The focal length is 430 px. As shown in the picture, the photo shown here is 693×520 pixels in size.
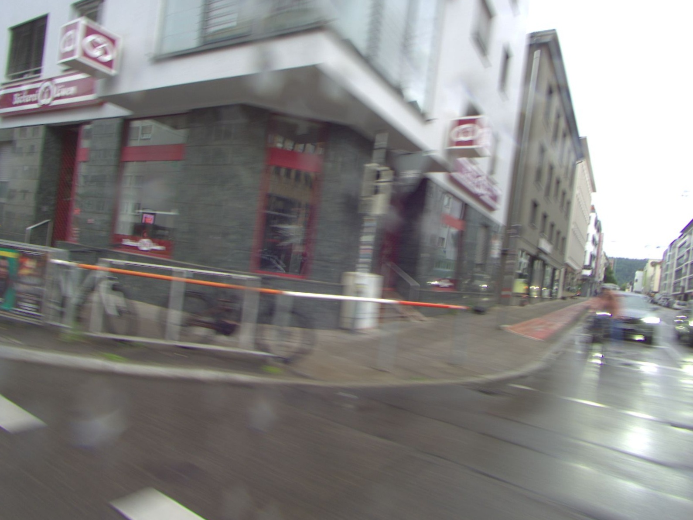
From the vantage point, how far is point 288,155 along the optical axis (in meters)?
8.11

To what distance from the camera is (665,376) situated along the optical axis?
326 inches

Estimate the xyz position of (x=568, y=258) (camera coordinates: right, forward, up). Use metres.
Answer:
(20.83, 39.92, 0.18)

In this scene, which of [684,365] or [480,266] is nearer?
[684,365]

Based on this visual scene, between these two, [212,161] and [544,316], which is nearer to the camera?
[212,161]

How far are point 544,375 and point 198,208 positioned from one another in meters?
6.87

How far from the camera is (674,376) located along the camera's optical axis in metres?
8.24

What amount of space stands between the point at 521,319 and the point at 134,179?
44.0 ft

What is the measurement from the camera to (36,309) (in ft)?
18.1

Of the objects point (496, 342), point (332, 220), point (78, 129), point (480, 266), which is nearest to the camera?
point (332, 220)

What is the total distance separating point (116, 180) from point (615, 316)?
12022 millimetres

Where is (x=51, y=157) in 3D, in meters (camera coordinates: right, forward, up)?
(-8.08, 12.02, 2.69)

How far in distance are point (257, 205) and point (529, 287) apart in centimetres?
2295

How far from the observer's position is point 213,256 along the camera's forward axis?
799cm

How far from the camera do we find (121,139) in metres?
9.93

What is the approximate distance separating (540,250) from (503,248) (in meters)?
6.60

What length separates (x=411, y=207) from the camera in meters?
11.8

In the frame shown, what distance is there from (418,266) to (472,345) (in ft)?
11.0

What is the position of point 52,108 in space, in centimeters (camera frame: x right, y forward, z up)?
(-765, 1148, 379)

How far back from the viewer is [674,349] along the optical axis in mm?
12955

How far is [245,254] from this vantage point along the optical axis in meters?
7.83

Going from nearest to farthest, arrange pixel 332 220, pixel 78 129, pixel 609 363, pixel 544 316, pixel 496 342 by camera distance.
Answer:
pixel 332 220 < pixel 496 342 < pixel 609 363 < pixel 78 129 < pixel 544 316
